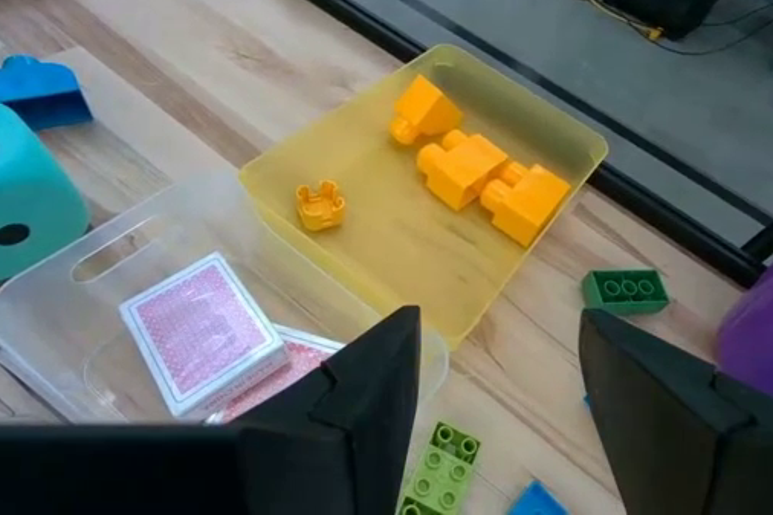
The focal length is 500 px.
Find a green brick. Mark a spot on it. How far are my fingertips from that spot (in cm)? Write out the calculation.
Where the fingertips would meet: pixel (504, 326), depth: about 10.9 cm
Green brick: pixel (627, 292), depth: about 40.0 cm
Forward = object depth - fingertip depth = 40.0 - 10.9 = 29.1 cm
Right of the fingertips: about 12.7 cm
Down from the fingertips: about 2.2 cm
Distance = sqrt(forward^2 + right^2 + down^2) = sqrt(29.1^2 + 12.7^2 + 2.2^2) = 31.8 cm
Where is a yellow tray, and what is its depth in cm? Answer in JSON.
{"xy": [416, 254], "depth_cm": 40.3}
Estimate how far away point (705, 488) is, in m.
0.062
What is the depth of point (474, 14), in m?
2.338
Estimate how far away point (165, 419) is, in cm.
28.9
